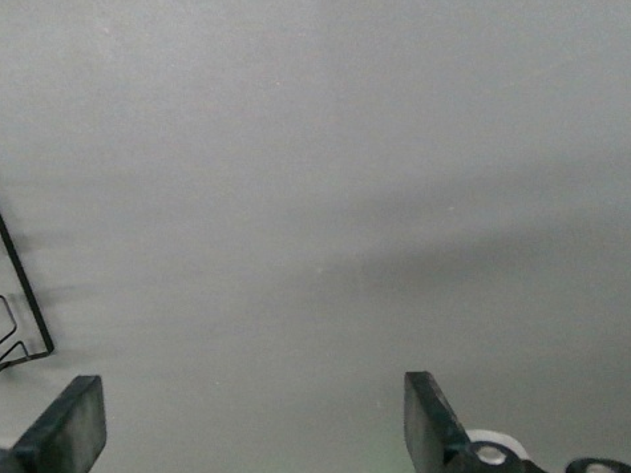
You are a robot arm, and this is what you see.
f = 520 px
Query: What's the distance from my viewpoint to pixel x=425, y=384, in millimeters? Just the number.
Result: 141
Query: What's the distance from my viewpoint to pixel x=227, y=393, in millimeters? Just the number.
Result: 609
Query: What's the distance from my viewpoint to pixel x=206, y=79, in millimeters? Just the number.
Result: 513
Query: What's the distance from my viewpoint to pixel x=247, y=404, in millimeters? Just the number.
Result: 614
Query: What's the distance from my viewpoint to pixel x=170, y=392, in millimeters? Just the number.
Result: 604
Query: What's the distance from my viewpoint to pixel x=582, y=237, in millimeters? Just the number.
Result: 581
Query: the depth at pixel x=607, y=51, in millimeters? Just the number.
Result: 529
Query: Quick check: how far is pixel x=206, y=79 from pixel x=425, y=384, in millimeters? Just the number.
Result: 446
